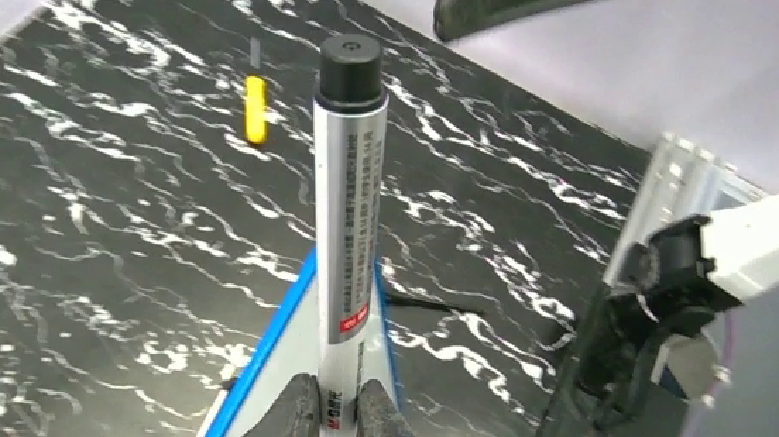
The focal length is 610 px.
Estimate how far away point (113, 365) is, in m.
0.54
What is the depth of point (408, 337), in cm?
59.9
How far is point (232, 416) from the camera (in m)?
0.24
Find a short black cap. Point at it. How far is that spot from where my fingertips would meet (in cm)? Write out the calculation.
Where the fingertips would meet: pixel (336, 383), depth ≈ 14.9 cm
Short black cap: pixel (350, 89), depth ≈ 9.0 cm
Ahead = object depth - fingertip depth = 9.0 - 14.9 = -5.9 cm
Right of the fingertips ≈ 0.3 cm
Down from the fingertips ≈ -5.0 cm
Distance = sqrt(ahead^2 + right^2 + down^2) = sqrt((-5.9)^2 + 0.3^2 + (-5.0)^2) = 7.7 cm
